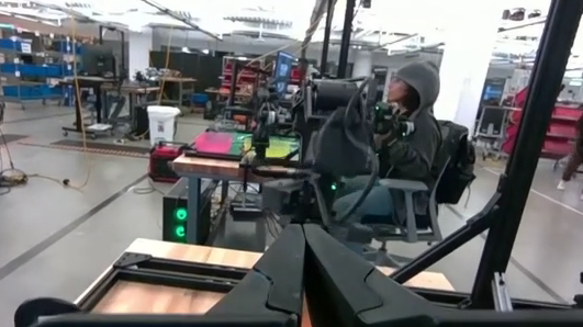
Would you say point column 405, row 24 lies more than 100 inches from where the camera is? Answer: Yes
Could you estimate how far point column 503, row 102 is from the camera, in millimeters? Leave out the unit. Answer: 5439
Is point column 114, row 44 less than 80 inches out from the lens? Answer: No
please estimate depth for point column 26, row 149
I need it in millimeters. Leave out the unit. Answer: 4580
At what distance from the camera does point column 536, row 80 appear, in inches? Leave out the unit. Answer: 23.9
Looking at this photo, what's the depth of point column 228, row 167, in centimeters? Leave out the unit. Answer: 173.0
